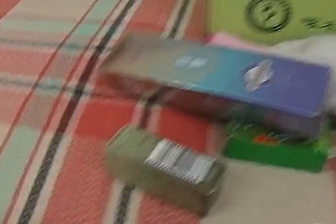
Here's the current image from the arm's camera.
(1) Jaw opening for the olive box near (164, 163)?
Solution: Approximately 3.1 centimetres.
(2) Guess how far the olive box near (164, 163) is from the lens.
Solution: Around 19.6 centimetres.
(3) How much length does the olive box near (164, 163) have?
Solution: That's around 6.3 centimetres.
